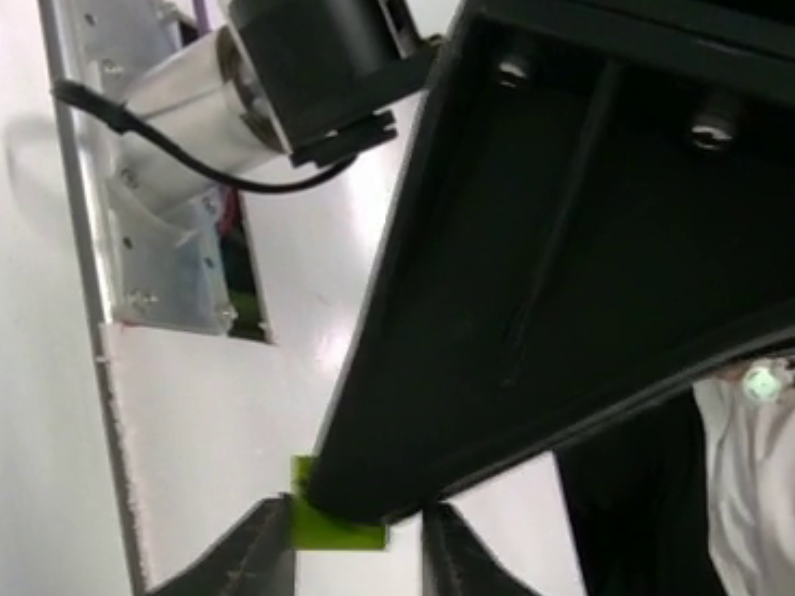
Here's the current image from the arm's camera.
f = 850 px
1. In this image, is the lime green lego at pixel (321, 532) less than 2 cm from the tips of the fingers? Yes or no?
Yes
